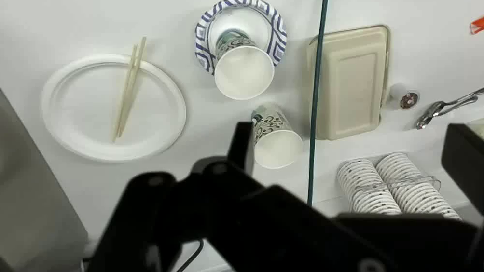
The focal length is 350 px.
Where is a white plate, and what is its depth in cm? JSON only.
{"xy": [65, 117], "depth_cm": 60.4}
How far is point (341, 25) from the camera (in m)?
0.636
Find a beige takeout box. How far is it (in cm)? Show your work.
Pixel: (354, 88)
Edges: (350, 135), (356, 29)
Apparent size = √((356 − 350)² + (135 − 29)²) = 106 px
Actual size ≈ 20.4 cm
Distance = focal length × actual size ÷ apparent size = 350 × 20.4 ÷ 106 = 67.4 cm
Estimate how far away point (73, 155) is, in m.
0.654
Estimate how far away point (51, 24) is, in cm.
52.4
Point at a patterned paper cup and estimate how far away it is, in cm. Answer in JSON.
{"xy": [277, 148], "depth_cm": 62.2}
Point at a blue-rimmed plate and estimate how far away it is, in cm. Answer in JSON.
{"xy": [202, 40], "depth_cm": 56.4}
